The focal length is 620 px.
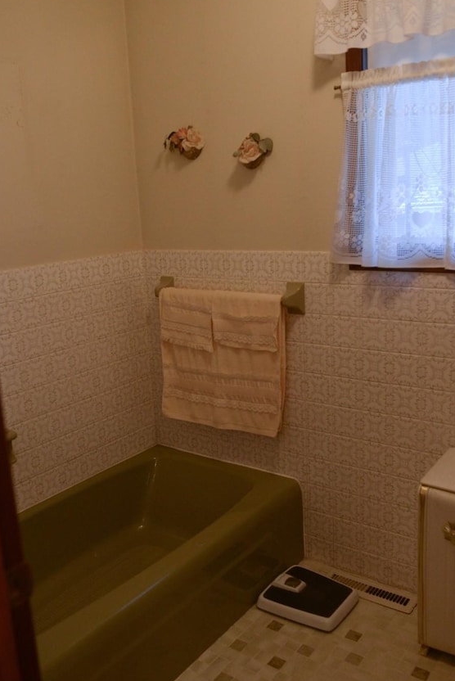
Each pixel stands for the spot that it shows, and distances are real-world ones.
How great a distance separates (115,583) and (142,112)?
191 centimetres

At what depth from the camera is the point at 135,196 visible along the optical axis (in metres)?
2.72

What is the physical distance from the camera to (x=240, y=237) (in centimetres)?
248

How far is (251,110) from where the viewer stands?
91.7 inches

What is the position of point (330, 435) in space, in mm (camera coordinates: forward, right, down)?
(2410, 395, 366)

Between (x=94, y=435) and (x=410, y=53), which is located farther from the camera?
(x=94, y=435)

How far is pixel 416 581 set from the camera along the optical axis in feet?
7.51

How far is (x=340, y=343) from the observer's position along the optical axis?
2306 mm

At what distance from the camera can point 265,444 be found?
8.51 feet

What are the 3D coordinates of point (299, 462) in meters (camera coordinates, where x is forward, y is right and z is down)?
(2.52, 0.29, 0.49)

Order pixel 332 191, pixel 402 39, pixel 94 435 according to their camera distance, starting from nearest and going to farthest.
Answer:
pixel 402 39 < pixel 332 191 < pixel 94 435

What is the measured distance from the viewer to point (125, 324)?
2.72 m

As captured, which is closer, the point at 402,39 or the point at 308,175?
the point at 402,39

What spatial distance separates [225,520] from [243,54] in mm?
1708

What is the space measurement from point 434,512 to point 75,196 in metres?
1.73

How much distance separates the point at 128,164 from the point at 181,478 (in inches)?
54.4

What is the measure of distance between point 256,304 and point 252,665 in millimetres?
1240

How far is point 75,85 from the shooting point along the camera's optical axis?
240 cm

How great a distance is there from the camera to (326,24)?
2.01 metres

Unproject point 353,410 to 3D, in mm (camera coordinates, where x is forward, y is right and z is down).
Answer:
(2329, 467, 260)

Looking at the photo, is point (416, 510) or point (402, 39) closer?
point (402, 39)

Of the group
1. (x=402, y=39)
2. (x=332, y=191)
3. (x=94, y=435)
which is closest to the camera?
(x=402, y=39)

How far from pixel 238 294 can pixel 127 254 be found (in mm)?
579
